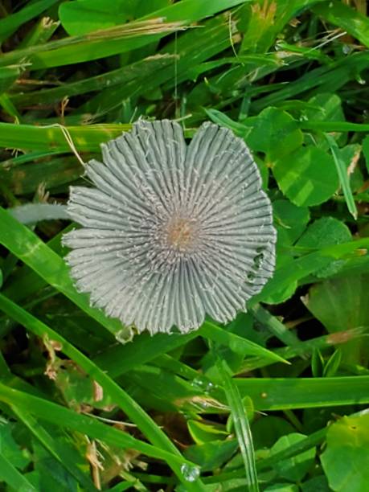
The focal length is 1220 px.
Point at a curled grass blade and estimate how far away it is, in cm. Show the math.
Position in the image: (239, 424)
Endpoints: (215, 354), (257, 490)
Apparent size = √((257 - 215)² + (490 - 354)²) = 142 px
Actual size ≈ 2.2 cm
Depth = focal length × actual size / apparent size = 1220 × 2.2 / 142 = 18.9 cm
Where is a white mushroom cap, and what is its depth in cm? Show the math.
Position in the image: (171, 227)
Endpoints: (116, 316), (231, 133)
Apparent size = √((231 - 116)² + (316 - 133)²) = 216 px
Actual size ≈ 3.1 cm
Depth = focal length × actual size / apparent size = 1220 × 3.1 / 216 = 17.5 cm
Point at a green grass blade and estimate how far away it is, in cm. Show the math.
Position in the image: (236, 342)
Endpoints: (200, 328), (289, 362)
Apparent size = √((289 - 200)² + (362 - 328)²) = 95 px
Actual size ≈ 1.5 cm
Depth = focal length × actual size / apparent size = 1220 × 1.5 / 95 = 19.3 cm
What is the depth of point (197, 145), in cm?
18.0
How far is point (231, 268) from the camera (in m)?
0.18
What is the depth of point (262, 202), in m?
0.18
